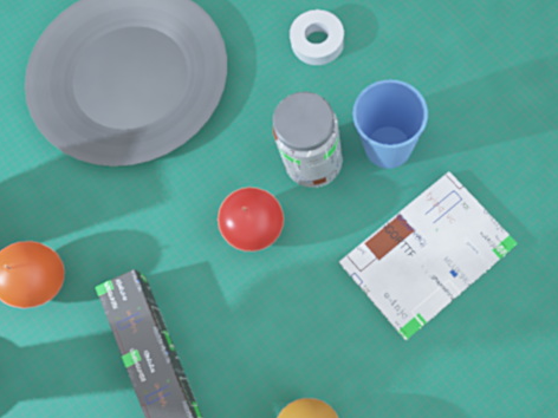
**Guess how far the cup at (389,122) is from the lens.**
That's 76.1 centimetres.

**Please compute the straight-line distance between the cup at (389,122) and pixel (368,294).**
Roughly 21.4 centimetres.

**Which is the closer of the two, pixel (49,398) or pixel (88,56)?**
pixel (49,398)

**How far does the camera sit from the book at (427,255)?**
I'd estimate 70.8 centimetres.

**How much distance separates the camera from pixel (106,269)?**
77.0 centimetres or so.

